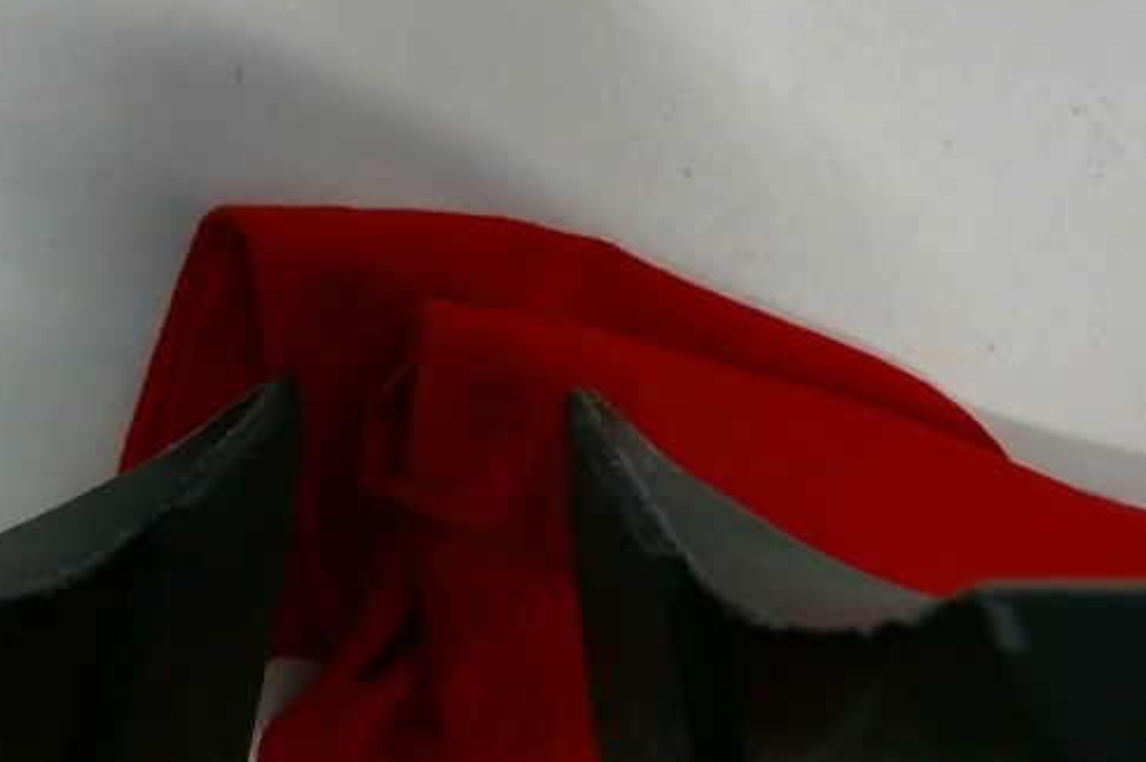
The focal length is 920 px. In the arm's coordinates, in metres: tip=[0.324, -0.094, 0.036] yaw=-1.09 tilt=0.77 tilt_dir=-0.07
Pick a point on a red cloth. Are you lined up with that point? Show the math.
Red cloth: at (436, 335)
Where the gripper would land if lowered vertically: (409, 387)
Error right in the picture ~ 0.005 m
Error up in the picture ~ 0.009 m
Picture right, in the arm's axes = (cos(yaw), sin(yaw)) = (cos(-1.09), sin(-1.09)) = (0.462, -0.887)
Picture up, in the arm's axes = (-sin(yaw), cos(yaw)) = (0.887, 0.462)
Move = error right * picture right + error up * picture up = 0.005 * (0.462, -0.887) + 0.009 * (0.887, 0.462) = (0.010, 0.000) m
Target = tip + move = (0.324, -0.094) + (0.010, 0.000) = (0.334, -0.094) m
Length of the move = sqrt(0.010**2 + 0.000**2) = 0.010 m
Lined up (within 0.02 m)? 0.010 < 0.02, so yes
